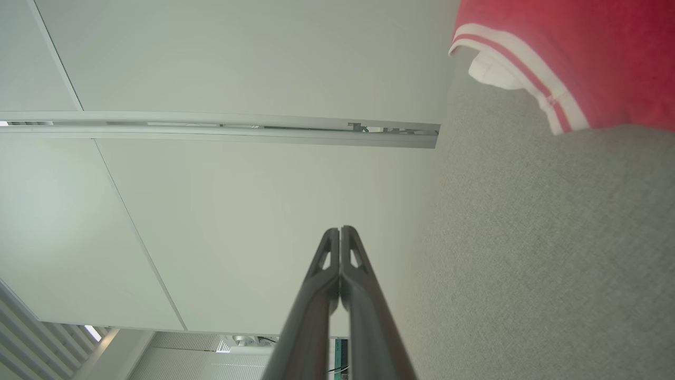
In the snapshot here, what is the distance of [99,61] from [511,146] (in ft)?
2.78

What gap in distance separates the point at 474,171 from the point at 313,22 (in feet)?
1.77

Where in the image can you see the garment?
[575,58]

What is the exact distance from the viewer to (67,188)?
28.87 inches

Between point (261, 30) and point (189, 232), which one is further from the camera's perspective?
point (189, 232)

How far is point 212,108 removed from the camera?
2.238ft

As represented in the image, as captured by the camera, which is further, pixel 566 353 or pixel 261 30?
pixel 261 30

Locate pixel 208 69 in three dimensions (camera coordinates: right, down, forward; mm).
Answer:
(-318, -349, 636)

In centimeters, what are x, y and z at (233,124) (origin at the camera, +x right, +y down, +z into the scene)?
(-28.2, -23.7, 70.8)

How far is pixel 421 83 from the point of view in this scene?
2.124ft

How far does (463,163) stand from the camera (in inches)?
11.26

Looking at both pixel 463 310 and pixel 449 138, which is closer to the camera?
pixel 463 310

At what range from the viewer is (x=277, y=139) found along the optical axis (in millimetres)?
731

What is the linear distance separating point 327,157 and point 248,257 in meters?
0.49

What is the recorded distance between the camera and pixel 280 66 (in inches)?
25.00

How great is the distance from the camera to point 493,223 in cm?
22.5

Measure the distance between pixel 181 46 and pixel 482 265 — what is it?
0.74 meters

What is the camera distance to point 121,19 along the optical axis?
0.54m
